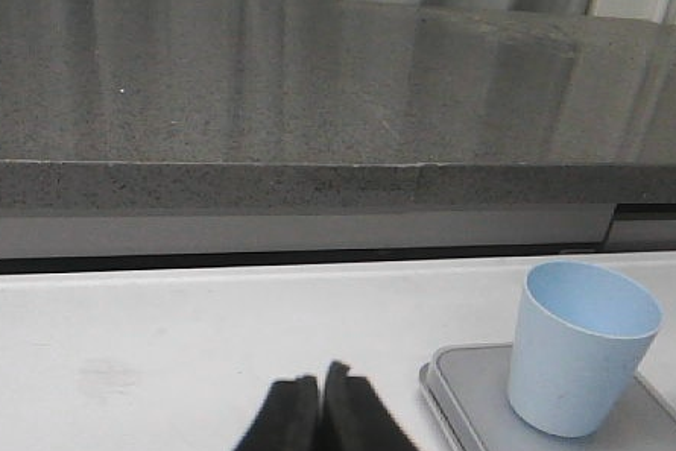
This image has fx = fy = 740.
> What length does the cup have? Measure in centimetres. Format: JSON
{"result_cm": 10.2}
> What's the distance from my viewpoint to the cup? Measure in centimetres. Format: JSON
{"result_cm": 39.9}
